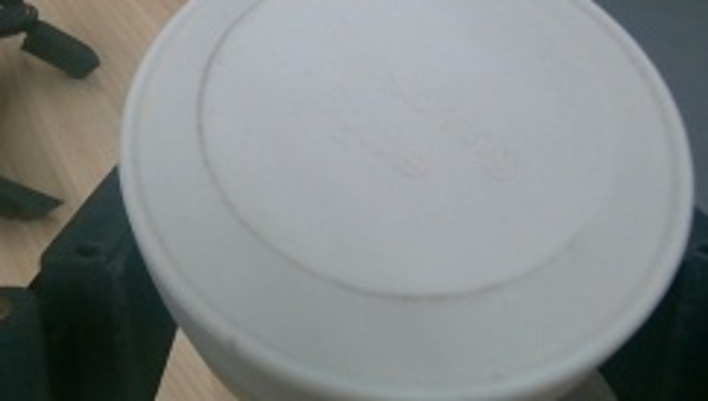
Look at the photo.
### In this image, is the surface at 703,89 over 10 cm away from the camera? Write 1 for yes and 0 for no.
1

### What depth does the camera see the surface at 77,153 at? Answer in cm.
It's about 33 cm away.

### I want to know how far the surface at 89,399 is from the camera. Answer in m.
Depth: 0.07 m.

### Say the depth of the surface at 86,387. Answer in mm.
It's 73 mm away.

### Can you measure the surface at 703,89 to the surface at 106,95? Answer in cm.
Looks like 29 cm.

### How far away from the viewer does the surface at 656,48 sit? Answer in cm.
The surface at 656,48 sits about 24 cm away.

